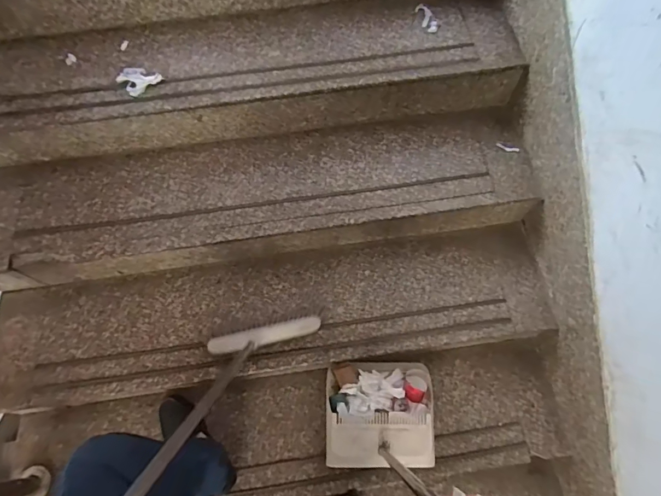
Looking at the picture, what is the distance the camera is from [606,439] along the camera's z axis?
37.13 inches

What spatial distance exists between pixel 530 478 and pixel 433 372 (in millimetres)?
416

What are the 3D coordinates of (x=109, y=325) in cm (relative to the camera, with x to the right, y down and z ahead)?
(-59.6, 20.9, 116.3)

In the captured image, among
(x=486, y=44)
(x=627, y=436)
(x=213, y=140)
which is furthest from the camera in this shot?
(x=213, y=140)

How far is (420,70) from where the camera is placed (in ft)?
3.430

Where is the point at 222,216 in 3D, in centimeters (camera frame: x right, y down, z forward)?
(-27.3, -8.2, 107.9)

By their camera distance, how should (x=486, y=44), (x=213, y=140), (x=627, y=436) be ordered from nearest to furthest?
(x=627, y=436) < (x=486, y=44) < (x=213, y=140)

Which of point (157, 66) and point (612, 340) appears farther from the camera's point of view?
point (157, 66)

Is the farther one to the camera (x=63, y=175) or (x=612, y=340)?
(x=63, y=175)

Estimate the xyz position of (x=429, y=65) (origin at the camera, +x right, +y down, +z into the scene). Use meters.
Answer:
(0.258, -0.471, 1.054)

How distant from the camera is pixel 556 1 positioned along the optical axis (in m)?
0.896

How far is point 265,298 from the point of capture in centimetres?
115.3

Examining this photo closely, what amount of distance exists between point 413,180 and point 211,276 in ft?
2.024

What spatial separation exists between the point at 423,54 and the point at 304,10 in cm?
37.1

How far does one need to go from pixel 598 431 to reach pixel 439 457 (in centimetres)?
38.7

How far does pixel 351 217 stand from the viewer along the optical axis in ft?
3.466

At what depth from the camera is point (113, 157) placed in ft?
3.899

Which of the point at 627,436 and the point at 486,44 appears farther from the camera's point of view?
the point at 486,44

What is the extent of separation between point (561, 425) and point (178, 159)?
4.263 feet

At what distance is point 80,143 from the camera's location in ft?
3.749

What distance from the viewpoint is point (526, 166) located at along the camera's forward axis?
1093mm

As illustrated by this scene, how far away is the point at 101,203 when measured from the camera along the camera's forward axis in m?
1.124

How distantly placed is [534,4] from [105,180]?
119.4cm
